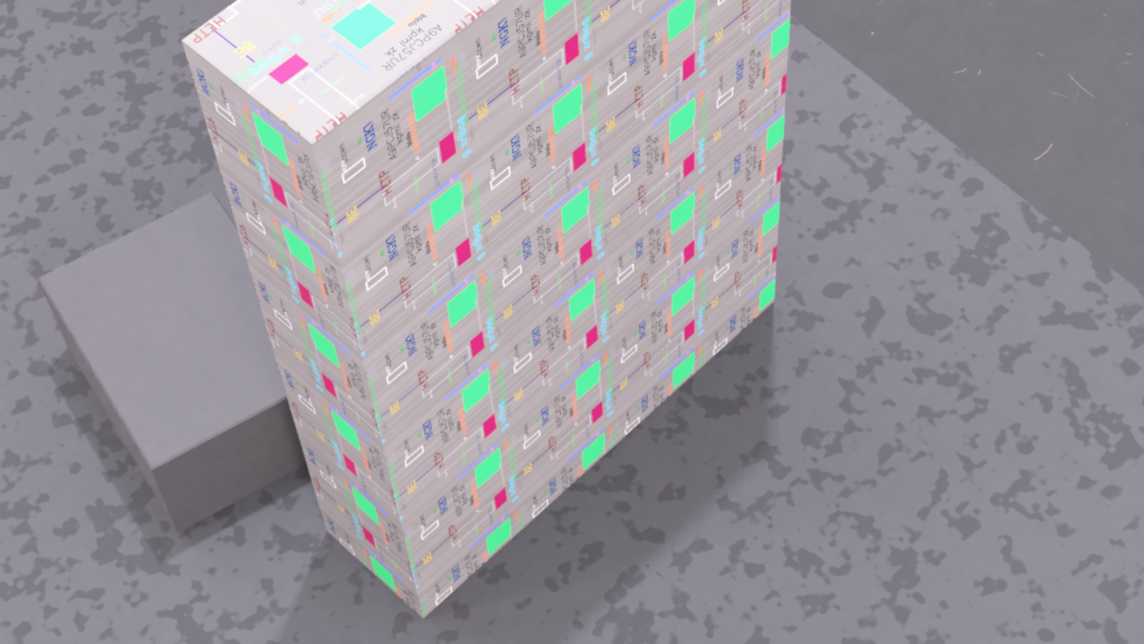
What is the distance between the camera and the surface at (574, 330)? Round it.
Approx. 76 cm.
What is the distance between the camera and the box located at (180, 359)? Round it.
Approx. 82 cm.
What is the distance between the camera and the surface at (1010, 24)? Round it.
Approx. 182 cm.
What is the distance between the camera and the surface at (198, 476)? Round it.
Approx. 81 cm.
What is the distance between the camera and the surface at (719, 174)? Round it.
Approx. 77 cm.
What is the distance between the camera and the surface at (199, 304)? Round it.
Approx. 83 cm.
